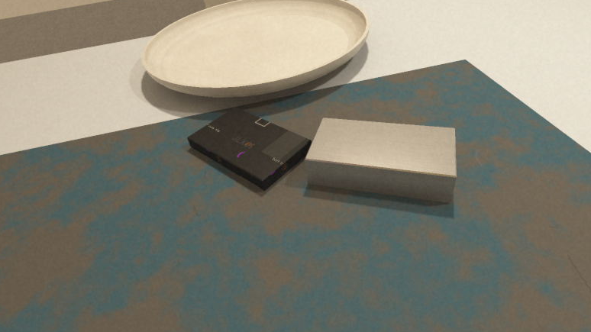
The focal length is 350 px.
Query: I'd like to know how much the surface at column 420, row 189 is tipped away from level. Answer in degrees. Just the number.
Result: 90
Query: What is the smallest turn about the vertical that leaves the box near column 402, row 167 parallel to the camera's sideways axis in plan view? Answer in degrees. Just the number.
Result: 18
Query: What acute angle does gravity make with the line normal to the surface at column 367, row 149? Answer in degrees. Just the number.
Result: 0
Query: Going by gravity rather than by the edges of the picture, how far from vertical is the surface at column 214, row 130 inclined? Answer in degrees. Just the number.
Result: 90
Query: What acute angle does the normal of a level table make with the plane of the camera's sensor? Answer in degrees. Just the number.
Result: 42
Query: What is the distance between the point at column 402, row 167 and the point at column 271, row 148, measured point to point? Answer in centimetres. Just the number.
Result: 10.3
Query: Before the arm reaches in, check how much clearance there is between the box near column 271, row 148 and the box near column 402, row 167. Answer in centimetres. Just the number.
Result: 0.7
